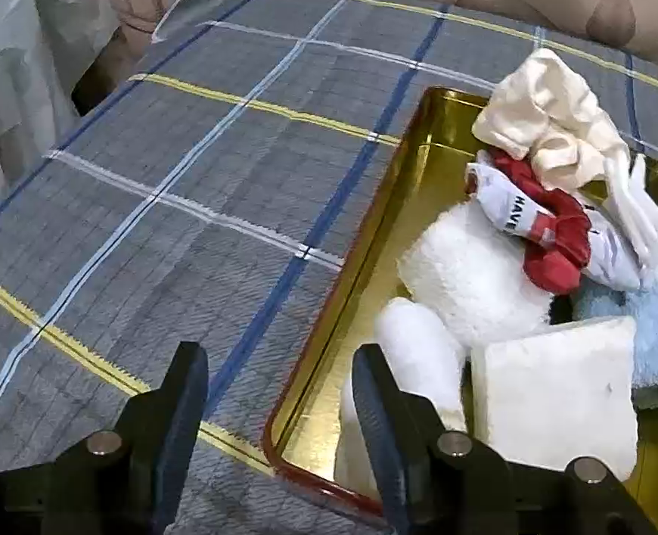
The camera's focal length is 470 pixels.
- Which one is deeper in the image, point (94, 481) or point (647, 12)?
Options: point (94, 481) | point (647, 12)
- point (647, 12)
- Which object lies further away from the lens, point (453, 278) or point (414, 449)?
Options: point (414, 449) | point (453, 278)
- point (453, 278)
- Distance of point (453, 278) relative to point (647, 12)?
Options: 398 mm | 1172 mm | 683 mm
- 398 mm
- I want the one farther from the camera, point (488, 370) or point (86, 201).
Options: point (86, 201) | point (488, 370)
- point (86, 201)
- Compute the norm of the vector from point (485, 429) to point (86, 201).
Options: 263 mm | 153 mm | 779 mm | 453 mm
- 263 mm
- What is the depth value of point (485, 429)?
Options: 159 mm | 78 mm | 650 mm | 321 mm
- 159 mm
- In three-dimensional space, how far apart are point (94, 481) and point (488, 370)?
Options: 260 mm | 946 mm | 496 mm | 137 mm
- 137 mm
